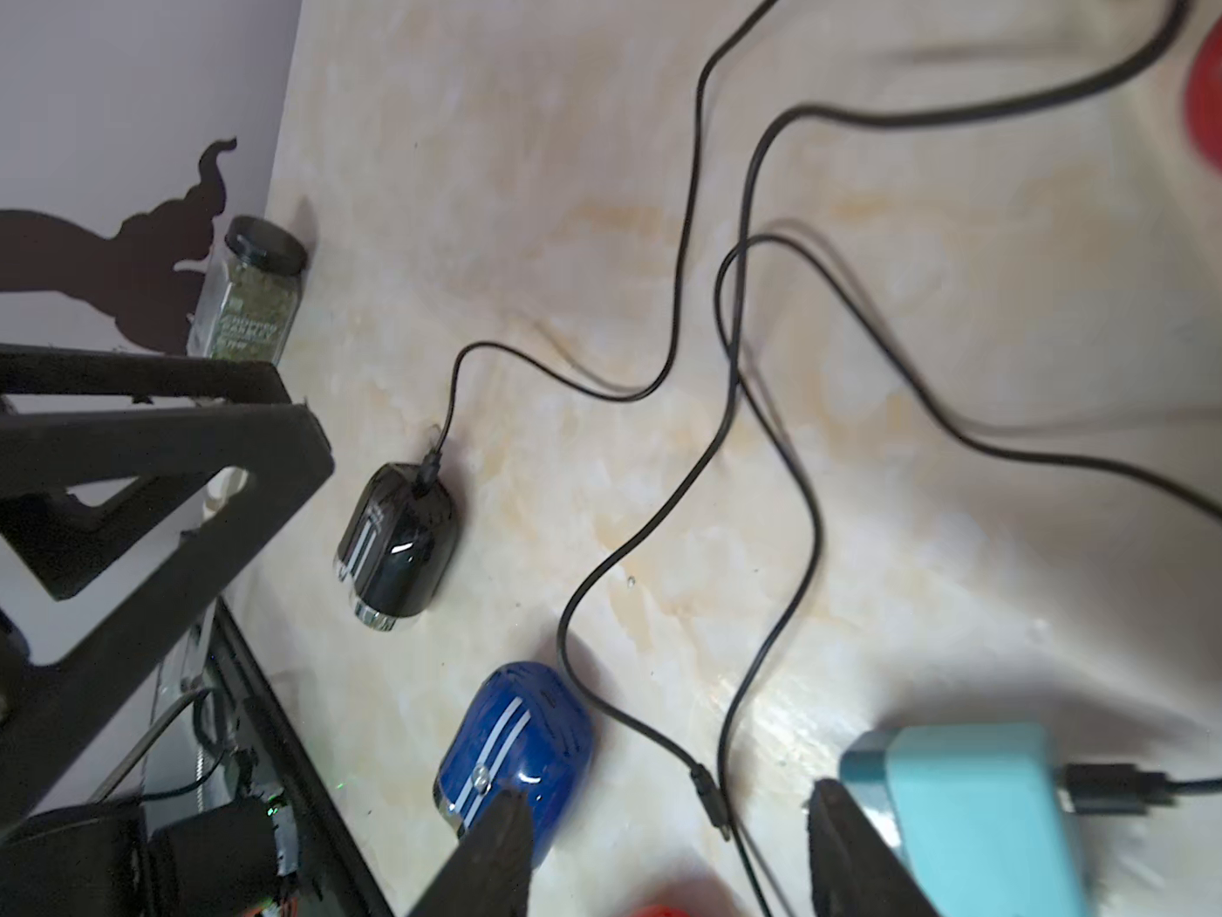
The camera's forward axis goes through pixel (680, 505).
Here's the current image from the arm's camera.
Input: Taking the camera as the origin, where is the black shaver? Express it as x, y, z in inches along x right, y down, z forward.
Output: (-4.8, 0.9, 10.5)
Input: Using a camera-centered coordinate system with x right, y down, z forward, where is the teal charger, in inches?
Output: (2.7, 2.8, 4.9)
